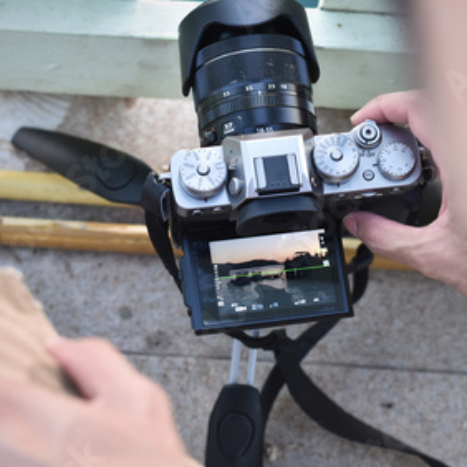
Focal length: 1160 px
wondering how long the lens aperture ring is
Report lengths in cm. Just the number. 6.3
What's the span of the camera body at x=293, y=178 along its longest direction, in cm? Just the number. 12.9
